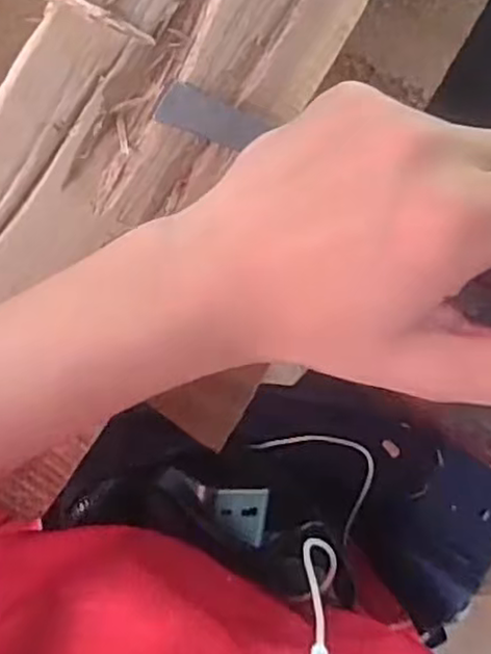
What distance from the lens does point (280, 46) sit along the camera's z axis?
27.8 cm

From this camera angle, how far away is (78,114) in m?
0.265

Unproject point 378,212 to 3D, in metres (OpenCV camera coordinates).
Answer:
(0.034, -0.031, 0.181)

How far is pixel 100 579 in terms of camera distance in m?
0.343

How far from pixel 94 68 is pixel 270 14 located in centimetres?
8.0

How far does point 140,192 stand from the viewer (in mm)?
276

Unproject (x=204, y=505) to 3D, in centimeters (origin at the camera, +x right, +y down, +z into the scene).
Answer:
(-2.7, 9.8, 42.2)

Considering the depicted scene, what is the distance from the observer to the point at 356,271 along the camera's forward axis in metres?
0.189

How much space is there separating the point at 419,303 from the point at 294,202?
4.4 centimetres

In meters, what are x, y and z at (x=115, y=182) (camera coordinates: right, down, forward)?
(-0.055, -0.061, 0.274)

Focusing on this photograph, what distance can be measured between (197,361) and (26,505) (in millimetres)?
115

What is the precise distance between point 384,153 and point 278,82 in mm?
117

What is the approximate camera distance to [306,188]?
197mm

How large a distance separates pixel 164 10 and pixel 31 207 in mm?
101

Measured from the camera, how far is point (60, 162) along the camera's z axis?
0.267m

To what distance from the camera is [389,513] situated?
20.93 inches

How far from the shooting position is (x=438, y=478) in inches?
21.12
